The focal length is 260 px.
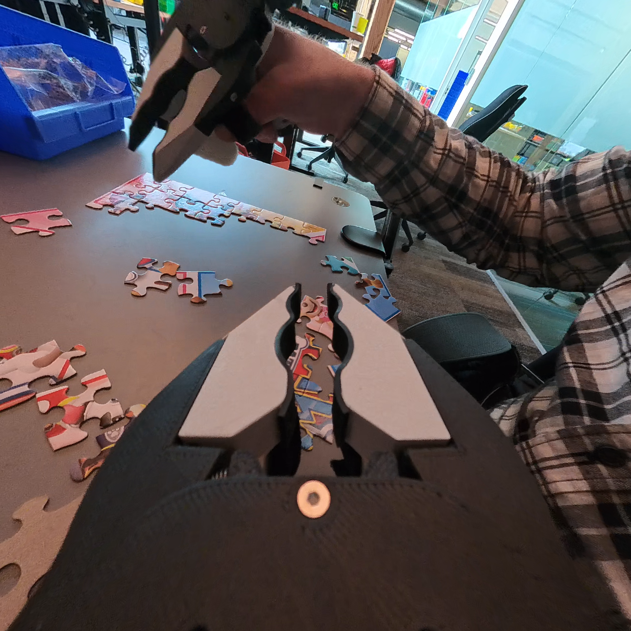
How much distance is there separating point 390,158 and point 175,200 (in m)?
0.266

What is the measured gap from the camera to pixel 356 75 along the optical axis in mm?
238

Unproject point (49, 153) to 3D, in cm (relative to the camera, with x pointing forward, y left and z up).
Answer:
(31.7, 31.9, 19.4)

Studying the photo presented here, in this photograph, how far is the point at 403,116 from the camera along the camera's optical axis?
25.7cm

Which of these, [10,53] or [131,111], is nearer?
[10,53]

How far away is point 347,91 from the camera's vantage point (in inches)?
9.47

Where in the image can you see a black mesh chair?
[461, 341]

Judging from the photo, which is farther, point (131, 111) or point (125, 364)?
point (131, 111)

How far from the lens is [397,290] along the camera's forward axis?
1.655 meters

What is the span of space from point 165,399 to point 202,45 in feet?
0.918

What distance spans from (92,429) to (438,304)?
1770mm

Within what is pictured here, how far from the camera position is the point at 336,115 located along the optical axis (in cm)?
25.3

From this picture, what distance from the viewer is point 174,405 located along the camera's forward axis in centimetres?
7.1

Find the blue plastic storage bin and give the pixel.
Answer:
(64, 102)

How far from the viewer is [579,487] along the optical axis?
0.603 feet

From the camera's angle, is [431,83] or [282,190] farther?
[431,83]

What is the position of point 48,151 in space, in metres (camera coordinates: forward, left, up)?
(0.315, 0.318, 0.195)

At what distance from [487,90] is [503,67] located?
20.5cm

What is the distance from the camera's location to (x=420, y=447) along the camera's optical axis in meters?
0.062
